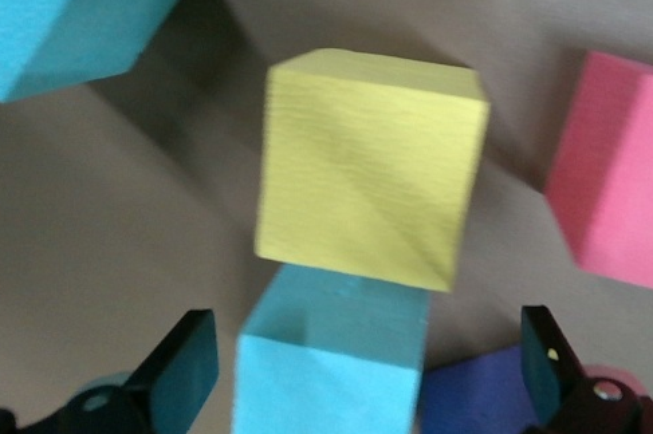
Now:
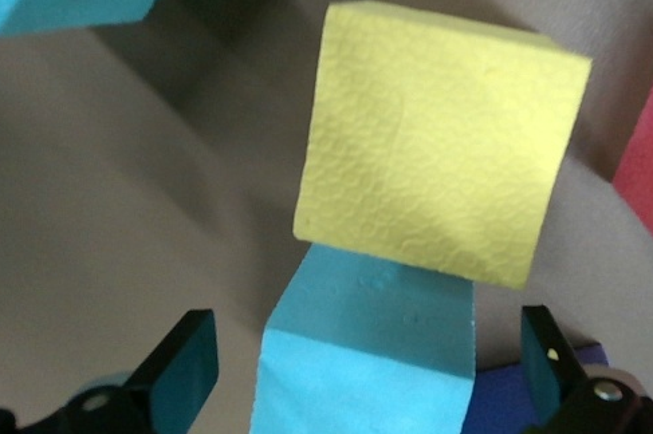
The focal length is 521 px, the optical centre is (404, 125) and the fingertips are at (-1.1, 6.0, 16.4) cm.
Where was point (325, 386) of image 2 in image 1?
[296, 382]
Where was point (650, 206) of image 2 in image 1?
[565, 214]
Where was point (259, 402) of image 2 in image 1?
[241, 399]
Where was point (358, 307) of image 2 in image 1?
[324, 313]
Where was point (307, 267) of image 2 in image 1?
[279, 280]
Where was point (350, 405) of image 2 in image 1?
[318, 397]
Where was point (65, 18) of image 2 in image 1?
[61, 80]
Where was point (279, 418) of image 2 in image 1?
[258, 411]
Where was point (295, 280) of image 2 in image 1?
[268, 292]
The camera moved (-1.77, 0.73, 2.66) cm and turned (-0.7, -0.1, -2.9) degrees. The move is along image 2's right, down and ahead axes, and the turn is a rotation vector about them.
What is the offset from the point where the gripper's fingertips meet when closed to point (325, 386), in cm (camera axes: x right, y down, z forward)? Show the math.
Match in image 1: (296, 382)
Lens distortion: small
Corrected for the turn = (296, 382) rotated by (0.7, 0.1, 2.9) degrees = (285, 368)
Shift in x = 285 - 325 = -40 px
Pixels from centre = 285 - 404 = -119 px
Depth = (focal length * move right - pixels from centre * move ahead) / shift = (521 * (-1.77) - (-119) * 2.66) / (-40) = (-922.17 - (-316.54)) / (-40) = -605.63 / (-40) = 15.1 cm
Right of the camera = (x - centre x) * depth / focal length = (325 - 404) * 15.1 / 521 = -2.3 cm
Down from the camera = (y - centre y) * depth / focal length = (386 - 125) * 15.1 / 521 = 7.6 cm
Offset = (right, down, depth) - fingertips = (-2.3, 7.6, 15.1) - (-1.1, 6.0, 16.4) = (-1.2, 1.6, -1.3) cm
Between the fingers? maybe
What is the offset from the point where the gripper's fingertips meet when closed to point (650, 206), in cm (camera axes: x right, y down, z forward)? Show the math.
Match in image 1: (565, 214)
Lens distortion: small
Corrected for the turn = (565, 214) rotated by (0.7, 0.1, 2.9) degrees = (561, 216)
Shift in x = 561 - 650 = -89 px
Pixels from centre = 561 - 404 = 157 px
Depth = (focal length * move right - pixels from centre * move ahead) / shift = (521 * (-1.77) - 157 * 2.66) / (-89) = (-922.17 - 417.62) / (-89) = -1339.79 / (-89) = 15.1 cm
Right of the camera = (x - centre x) * depth / focal length = (650 - 404) * 15.1 / 521 = 7.1 cm
Down from the camera = (y - centre y) * depth / focal length = (206 - 125) * 15.1 / 521 = 2.3 cm
Offset = (right, down, depth) - fingertips = (7.1, 2.3, 15.1) - (-1.1, 6.0, 16.4) = (8.2, -3.7, -1.3) cm
Between the fingers? no
